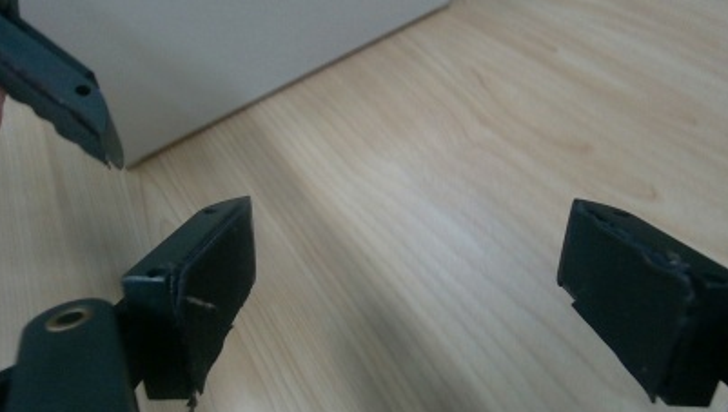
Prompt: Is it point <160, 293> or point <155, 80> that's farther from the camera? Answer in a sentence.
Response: Between point <155, 80> and point <160, 293>, the one that lies farther from the camera is point <155, 80>.

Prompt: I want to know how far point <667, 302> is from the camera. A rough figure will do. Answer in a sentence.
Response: The photo places point <667, 302> at a depth of 7 centimetres.

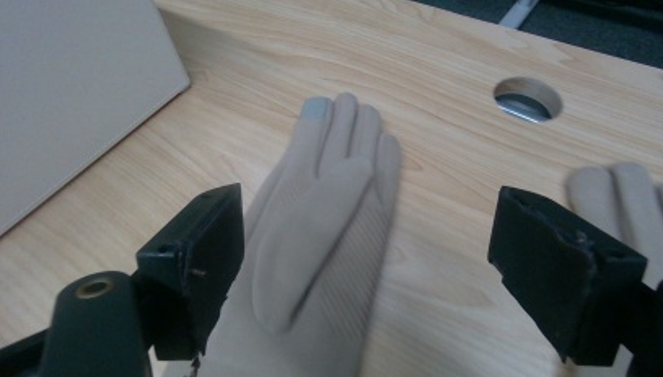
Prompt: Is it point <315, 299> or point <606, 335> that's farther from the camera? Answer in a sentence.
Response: Between point <606, 335> and point <315, 299>, the one that lies farther from the camera is point <315, 299>.

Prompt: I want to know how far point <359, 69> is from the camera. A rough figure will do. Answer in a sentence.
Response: The photo places point <359, 69> at a depth of 29 centimetres.

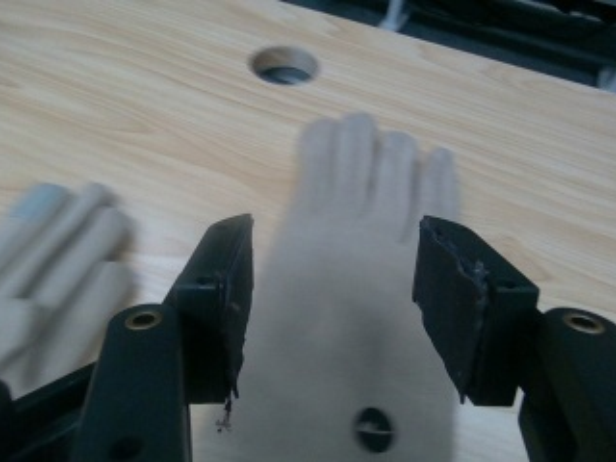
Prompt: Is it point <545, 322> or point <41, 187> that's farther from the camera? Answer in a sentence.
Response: Between point <41, 187> and point <545, 322>, the one that lies farther from the camera is point <41, 187>.

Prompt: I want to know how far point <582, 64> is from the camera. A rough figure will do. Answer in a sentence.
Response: The photo places point <582, 64> at a depth of 151 centimetres.

